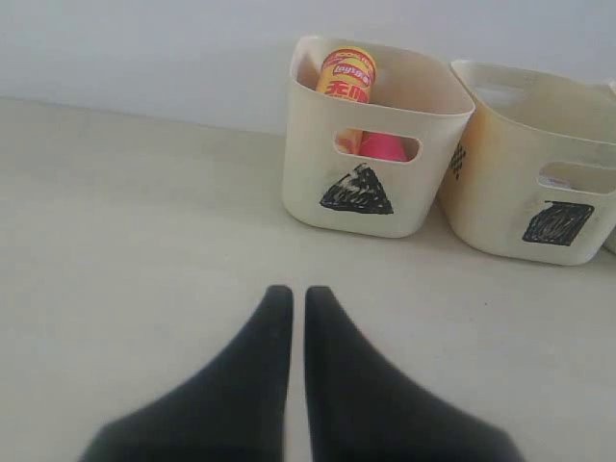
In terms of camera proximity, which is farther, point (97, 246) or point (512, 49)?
point (512, 49)

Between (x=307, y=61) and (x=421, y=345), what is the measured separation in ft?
1.217

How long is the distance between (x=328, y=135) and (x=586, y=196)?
0.249m

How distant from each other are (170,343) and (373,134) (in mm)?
271

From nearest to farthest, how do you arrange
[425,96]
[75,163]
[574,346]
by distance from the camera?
[574,346]
[75,163]
[425,96]

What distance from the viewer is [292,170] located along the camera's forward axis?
466 mm

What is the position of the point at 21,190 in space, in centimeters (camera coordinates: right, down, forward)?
(-27.7, -1.9, 46.7)

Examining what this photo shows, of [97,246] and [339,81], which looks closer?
[97,246]

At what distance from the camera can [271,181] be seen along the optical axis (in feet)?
1.834

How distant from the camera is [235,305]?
0.376 metres

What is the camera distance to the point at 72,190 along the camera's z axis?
480 mm

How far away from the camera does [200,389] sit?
7.1 cm

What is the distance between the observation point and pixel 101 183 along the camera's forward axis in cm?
49.9

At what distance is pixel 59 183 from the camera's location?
487 millimetres

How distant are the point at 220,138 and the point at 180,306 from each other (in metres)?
0.321

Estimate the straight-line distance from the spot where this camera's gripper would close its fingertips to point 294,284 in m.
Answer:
0.291

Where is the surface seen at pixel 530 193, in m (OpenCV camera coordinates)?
(0.212, -0.014, 0.450)

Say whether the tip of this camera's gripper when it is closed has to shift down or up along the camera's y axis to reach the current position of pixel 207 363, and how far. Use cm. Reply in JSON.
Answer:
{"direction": "down", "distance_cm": 7.3}

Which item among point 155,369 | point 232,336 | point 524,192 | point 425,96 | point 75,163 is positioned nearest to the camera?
point 155,369

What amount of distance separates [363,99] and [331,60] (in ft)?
0.252

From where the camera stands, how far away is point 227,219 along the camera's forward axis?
1.565 feet

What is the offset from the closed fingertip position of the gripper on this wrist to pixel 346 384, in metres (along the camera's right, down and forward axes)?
(0.004, -0.006, -0.050)

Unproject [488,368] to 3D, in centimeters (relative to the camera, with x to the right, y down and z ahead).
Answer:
(13.8, 12.1, 36.2)

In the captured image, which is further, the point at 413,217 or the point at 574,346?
the point at 413,217

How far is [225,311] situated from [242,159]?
268mm

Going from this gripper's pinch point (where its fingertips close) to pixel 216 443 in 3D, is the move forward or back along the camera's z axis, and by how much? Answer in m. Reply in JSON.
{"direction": "back", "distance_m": 0.068}

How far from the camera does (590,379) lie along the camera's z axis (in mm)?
368
